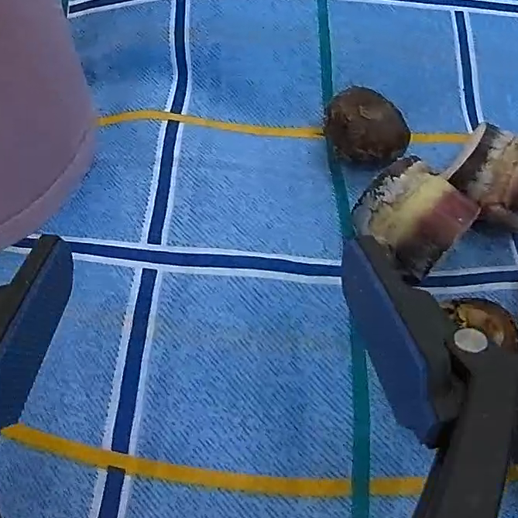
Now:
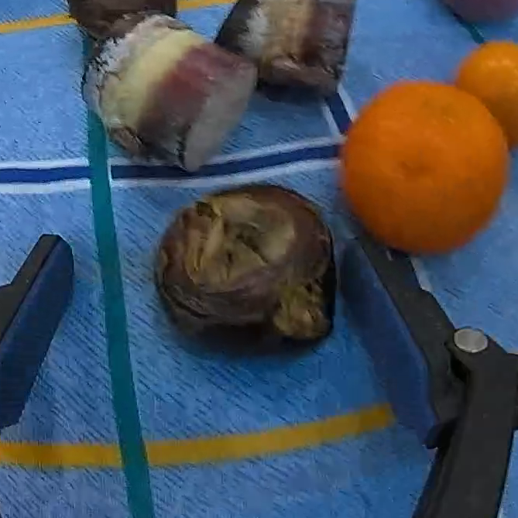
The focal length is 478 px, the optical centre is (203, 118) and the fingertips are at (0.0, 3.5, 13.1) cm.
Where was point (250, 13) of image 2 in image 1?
[480, 167]
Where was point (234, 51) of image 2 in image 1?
[466, 195]
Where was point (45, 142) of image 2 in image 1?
[308, 243]
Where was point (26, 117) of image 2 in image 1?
[289, 218]
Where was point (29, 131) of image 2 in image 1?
[293, 230]
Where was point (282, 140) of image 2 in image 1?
[481, 264]
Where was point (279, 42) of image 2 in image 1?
[497, 192]
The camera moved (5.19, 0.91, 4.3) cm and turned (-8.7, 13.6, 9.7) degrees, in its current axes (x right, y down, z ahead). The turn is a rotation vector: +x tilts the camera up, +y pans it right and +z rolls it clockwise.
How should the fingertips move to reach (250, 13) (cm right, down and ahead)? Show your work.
In image 1: (480, 167)
Lens distortion: too large to triangulate
Depth: about 13.9 cm
Right of the camera = (x - centre x) * depth / focal length = (250 - 203) * 13.9 / 478 = 1.4 cm
Down from the camera = (y - centre y) * depth / focal length = (13 - 118) * 13.9 / 478 = -3.1 cm
Offset = (right, down, depth) - fingertips = (1.4, -3.1, 13.9) - (0.0, 3.5, 13.1) = (1.4, -6.6, 0.8) cm
Would closing now pinch that exact spot? no
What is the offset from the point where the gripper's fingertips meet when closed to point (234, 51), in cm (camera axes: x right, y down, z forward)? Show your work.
In image 1: (466, 195)
Lens distortion: too large to triangulate
Depth: about 14.5 cm
Right of the camera = (x - centre x) * depth / focal length = (234 - 203) * 14.5 / 478 = 0.9 cm
Down from the camera = (y - centre y) * depth / focal length = (51 - 118) * 14.5 / 478 = -2.0 cm
Offset = (right, down, depth) - fingertips = (0.9, -2.0, 14.5) - (0.0, 3.5, 13.1) = (0.9, -5.5, 1.4) cm
Would closing now pinch that exact spot? no
